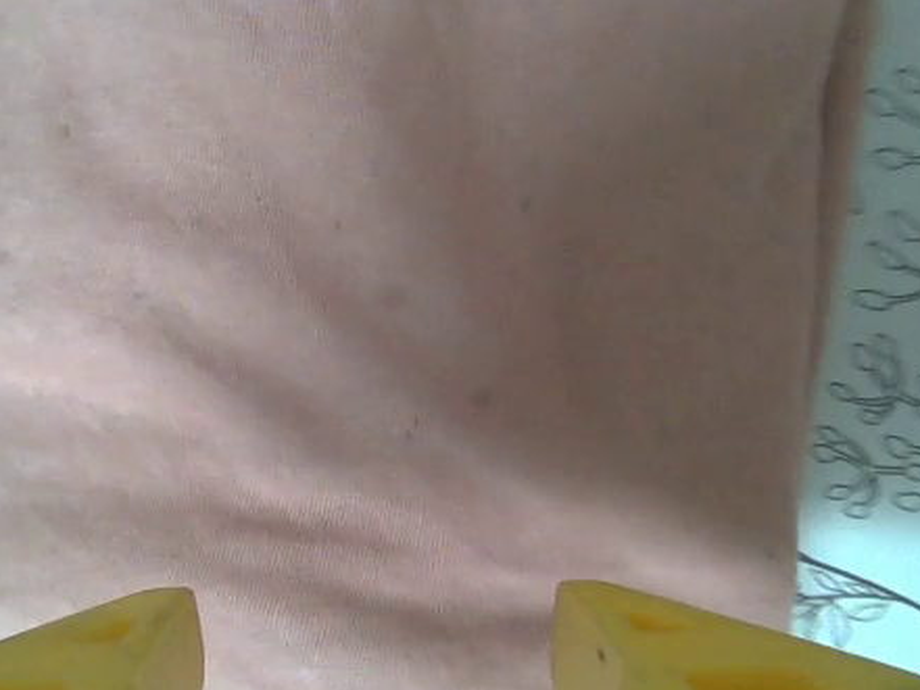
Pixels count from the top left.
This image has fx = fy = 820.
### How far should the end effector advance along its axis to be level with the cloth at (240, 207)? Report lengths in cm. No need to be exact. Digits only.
8

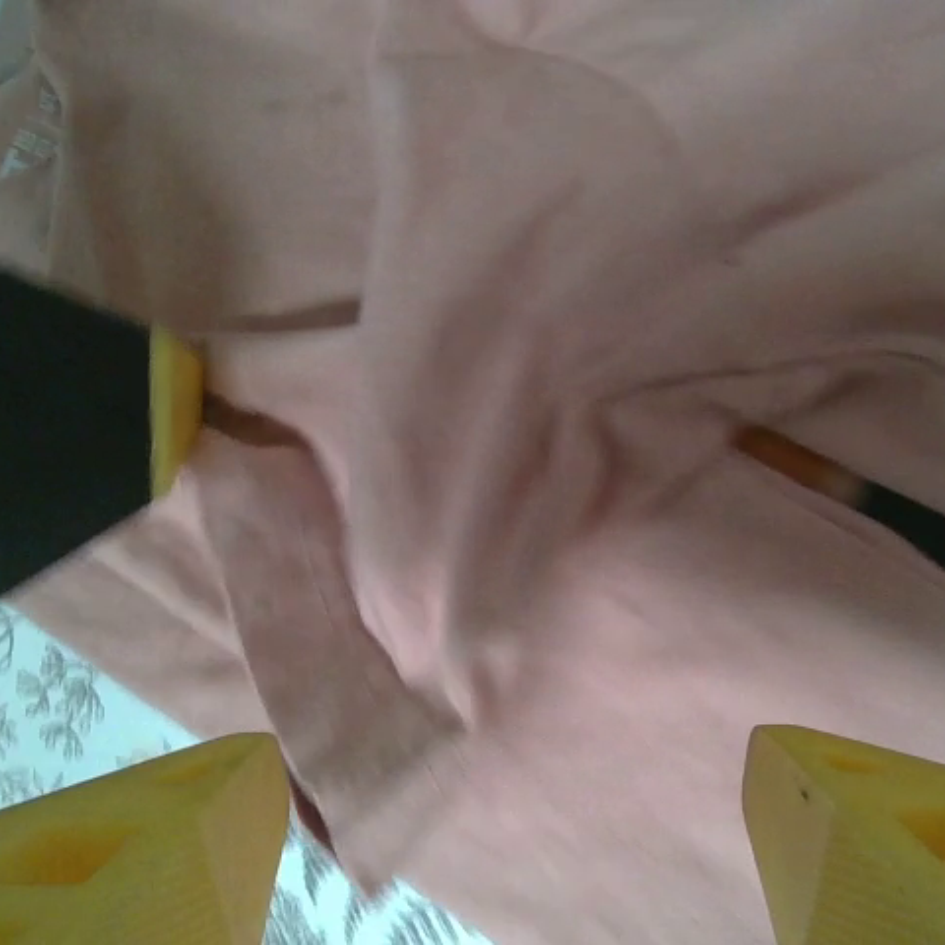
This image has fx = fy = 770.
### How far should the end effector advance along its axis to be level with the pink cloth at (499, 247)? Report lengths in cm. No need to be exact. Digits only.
10

